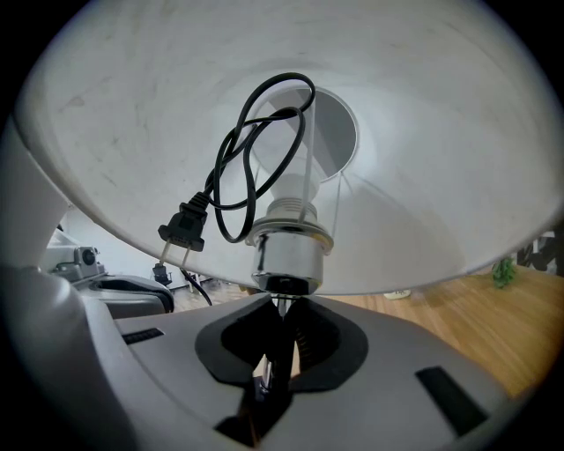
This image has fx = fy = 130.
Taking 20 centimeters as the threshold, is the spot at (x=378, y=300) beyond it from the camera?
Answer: Yes
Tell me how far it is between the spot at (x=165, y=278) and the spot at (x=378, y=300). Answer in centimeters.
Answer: 634.0 centimeters
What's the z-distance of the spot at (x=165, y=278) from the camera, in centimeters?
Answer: 396.2 centimeters
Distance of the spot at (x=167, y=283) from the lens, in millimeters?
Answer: 3966 millimeters
